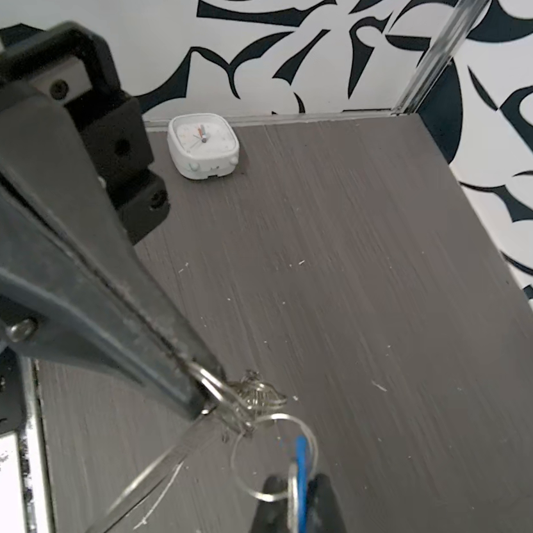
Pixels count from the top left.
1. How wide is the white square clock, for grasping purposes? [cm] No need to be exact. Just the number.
10
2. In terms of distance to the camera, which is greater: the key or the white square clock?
white square clock
